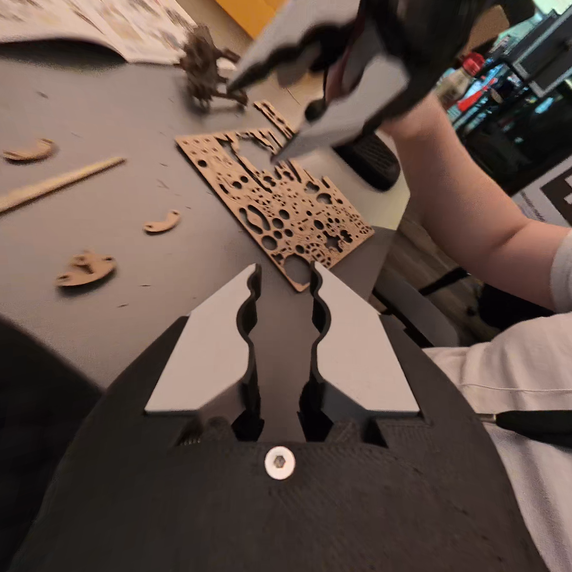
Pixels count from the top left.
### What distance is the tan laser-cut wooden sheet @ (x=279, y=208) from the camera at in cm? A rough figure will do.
26

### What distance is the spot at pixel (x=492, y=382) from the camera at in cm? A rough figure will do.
24

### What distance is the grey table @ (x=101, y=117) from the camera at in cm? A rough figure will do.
21

